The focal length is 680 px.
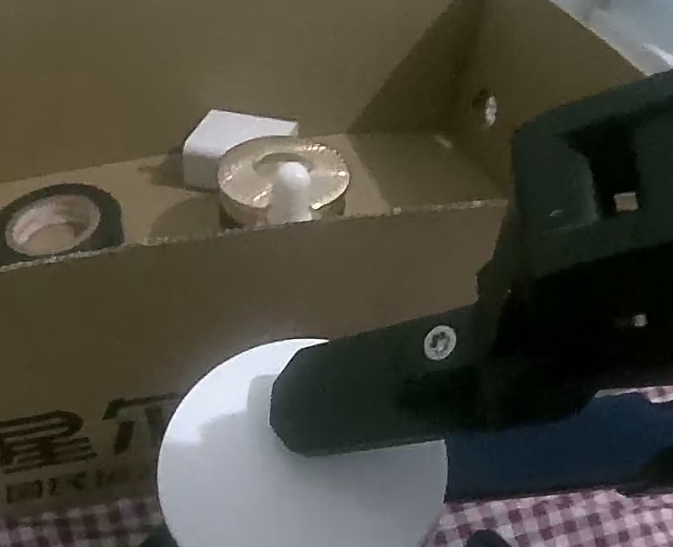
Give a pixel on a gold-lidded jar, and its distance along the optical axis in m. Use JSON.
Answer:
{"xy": [283, 180], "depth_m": 0.281}

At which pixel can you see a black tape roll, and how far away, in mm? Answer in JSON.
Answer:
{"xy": [51, 226], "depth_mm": 303}

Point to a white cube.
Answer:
(228,139)

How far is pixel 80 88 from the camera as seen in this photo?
32.3 centimetres

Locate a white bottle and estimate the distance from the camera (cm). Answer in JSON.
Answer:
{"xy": [255, 474], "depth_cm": 10.9}

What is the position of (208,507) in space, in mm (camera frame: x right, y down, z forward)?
(-21, 37, 106)

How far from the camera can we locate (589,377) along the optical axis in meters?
0.072

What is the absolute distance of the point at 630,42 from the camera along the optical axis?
40.48 inches

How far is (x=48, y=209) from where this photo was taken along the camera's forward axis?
0.999 ft

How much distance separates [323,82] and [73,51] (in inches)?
5.23

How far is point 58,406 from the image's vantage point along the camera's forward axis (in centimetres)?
17.0

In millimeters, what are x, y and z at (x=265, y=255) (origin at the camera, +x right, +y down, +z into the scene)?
(-16, -4, 158)

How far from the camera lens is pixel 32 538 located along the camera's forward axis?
0.651 feet

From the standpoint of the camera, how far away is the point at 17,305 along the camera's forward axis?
5.64 inches

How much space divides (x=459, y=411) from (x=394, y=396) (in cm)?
1.0

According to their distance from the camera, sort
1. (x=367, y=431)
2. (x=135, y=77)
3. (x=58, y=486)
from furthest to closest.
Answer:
1. (x=135, y=77)
2. (x=58, y=486)
3. (x=367, y=431)

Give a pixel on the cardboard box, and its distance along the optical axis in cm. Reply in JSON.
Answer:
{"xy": [36, 373], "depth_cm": 15.9}

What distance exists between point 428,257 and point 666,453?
80 millimetres

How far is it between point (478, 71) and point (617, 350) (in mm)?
337

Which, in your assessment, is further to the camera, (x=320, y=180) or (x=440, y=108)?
(x=440, y=108)

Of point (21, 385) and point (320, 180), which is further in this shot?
point (320, 180)

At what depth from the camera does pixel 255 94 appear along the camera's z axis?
1.176 ft
